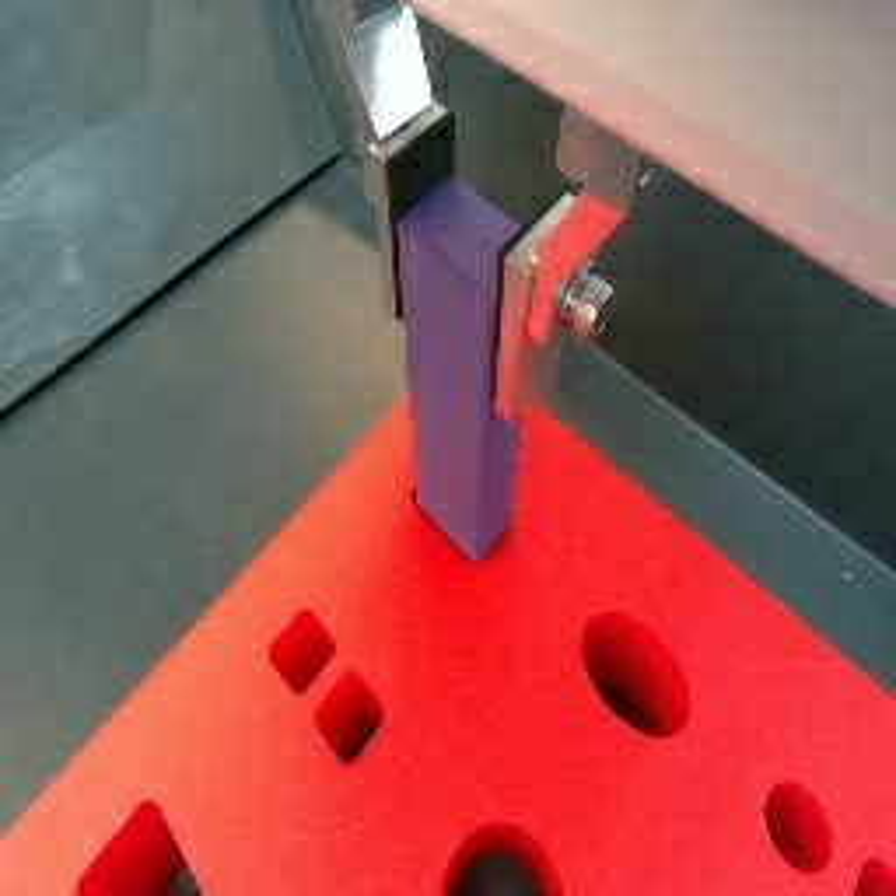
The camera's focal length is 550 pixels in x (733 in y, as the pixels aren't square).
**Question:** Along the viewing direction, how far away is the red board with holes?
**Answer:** 173 millimetres

